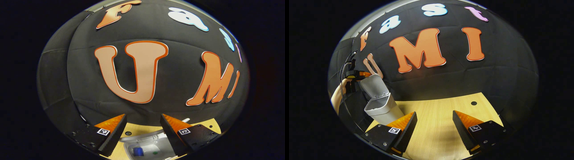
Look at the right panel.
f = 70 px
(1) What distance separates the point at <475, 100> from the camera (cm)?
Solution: roughly 55.8 centimetres
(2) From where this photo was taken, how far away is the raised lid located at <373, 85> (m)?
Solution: roughly 0.399 metres
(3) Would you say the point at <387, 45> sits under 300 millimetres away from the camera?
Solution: no
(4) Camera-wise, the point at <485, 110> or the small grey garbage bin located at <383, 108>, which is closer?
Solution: the small grey garbage bin located at <383, 108>
